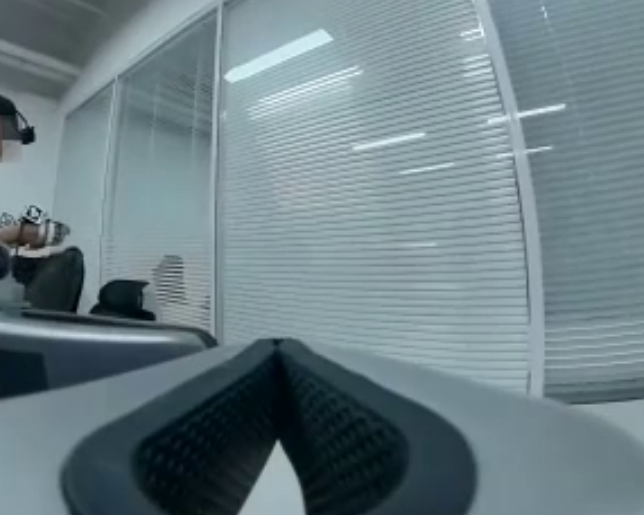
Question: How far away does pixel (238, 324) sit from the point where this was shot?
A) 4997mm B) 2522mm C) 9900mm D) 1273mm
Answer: D

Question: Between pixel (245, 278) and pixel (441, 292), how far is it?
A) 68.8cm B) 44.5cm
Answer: A

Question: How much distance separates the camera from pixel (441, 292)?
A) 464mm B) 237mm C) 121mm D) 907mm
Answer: D

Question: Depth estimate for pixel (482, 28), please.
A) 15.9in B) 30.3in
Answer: B

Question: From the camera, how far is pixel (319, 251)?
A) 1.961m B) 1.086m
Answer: B

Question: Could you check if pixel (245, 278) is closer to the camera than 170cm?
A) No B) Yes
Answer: B

